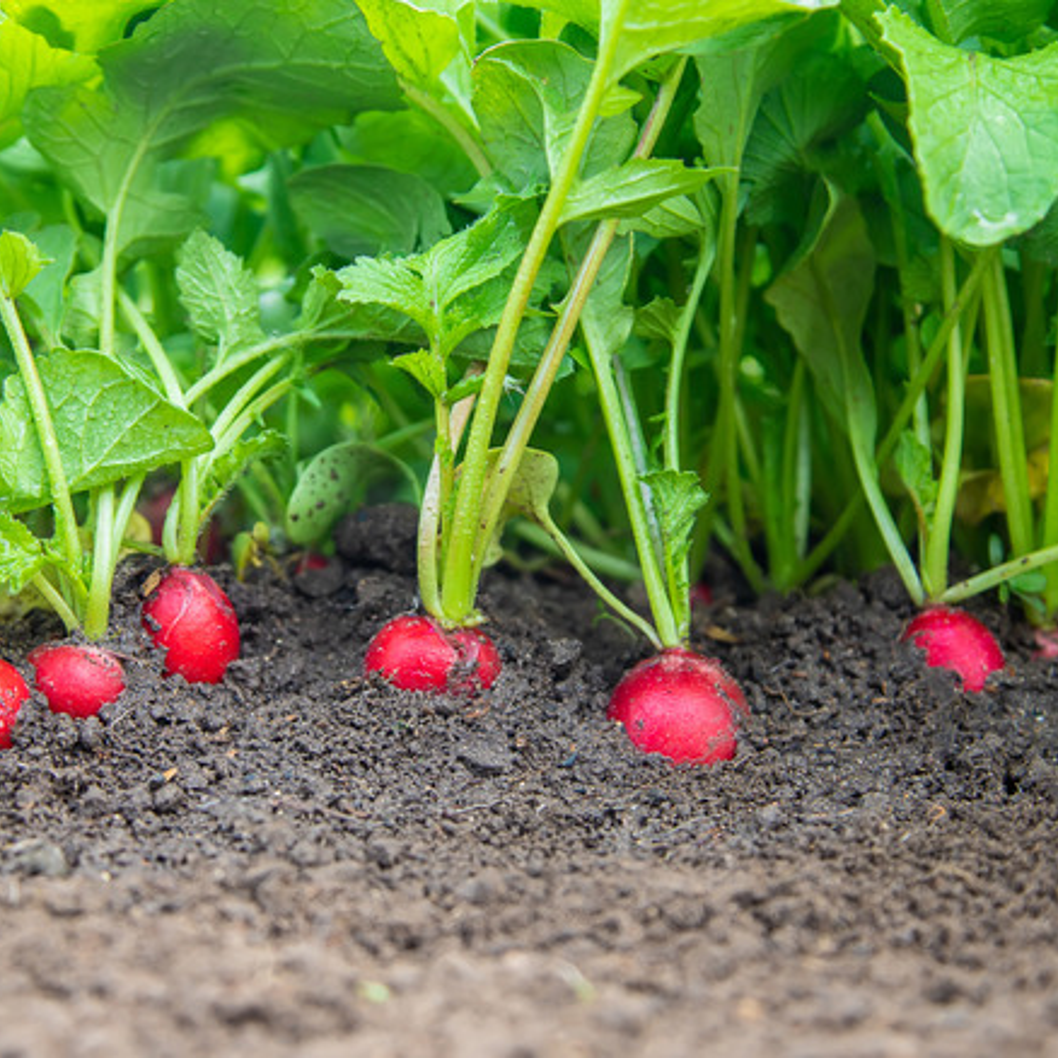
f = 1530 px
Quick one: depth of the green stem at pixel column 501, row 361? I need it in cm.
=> 32.3
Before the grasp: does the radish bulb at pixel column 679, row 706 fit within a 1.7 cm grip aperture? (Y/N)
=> N
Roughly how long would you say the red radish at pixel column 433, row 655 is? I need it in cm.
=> 3.1
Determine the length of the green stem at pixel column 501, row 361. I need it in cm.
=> 13.3
